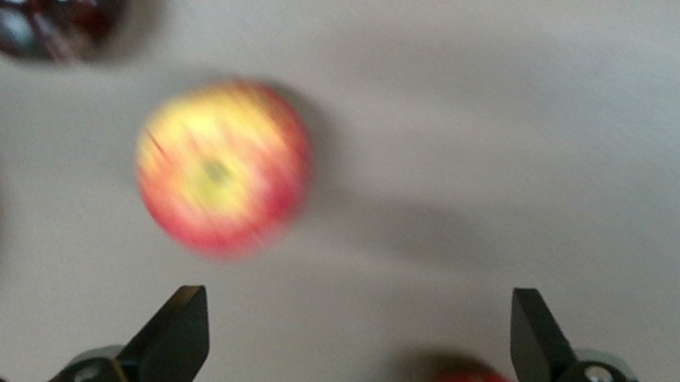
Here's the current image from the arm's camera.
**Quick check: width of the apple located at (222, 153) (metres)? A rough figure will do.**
About 0.07 m.

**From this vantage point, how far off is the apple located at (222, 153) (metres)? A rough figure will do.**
About 0.20 m.

